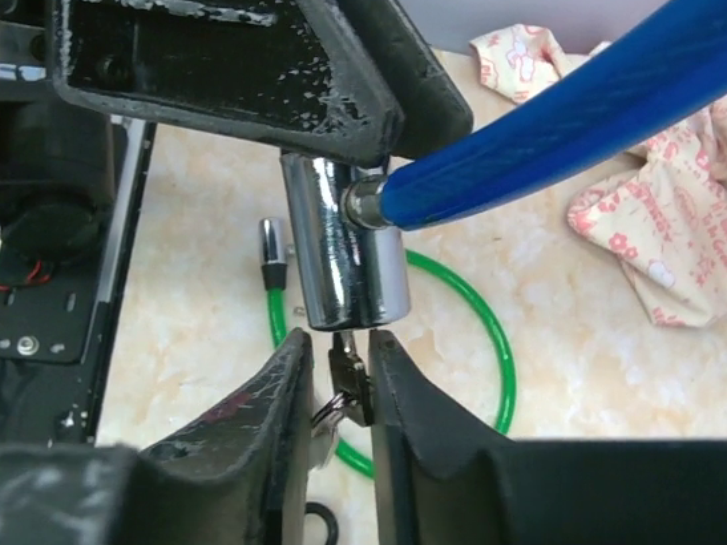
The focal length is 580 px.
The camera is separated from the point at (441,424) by 8.5 centimeters.
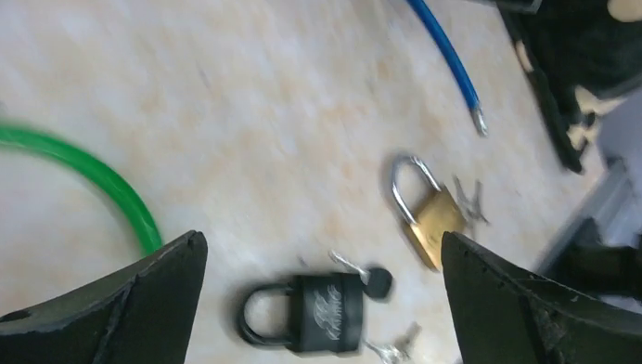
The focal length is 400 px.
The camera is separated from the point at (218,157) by 26.4 centimeters.
